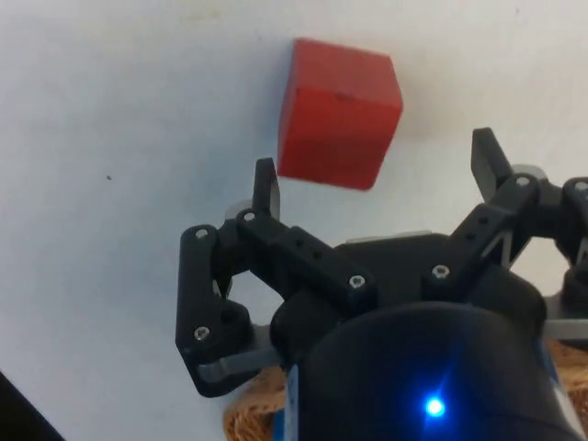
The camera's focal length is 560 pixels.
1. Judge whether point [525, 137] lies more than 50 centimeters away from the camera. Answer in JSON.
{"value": false}
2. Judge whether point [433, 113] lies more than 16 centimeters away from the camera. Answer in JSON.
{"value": true}
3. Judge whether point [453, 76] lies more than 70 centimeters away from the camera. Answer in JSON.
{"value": false}
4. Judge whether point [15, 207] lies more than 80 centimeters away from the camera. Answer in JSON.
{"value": false}
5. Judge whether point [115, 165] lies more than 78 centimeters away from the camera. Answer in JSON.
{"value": false}
